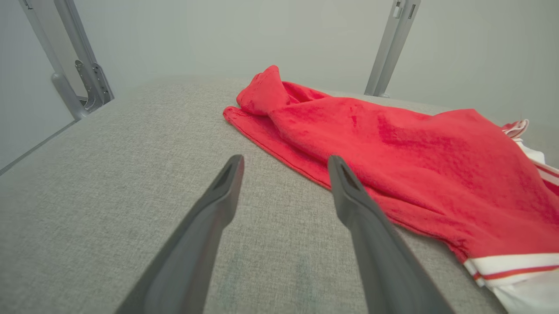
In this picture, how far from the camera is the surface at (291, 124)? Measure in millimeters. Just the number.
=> 233
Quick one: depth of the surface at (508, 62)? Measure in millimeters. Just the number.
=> 585
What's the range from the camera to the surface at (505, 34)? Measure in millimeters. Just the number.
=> 545
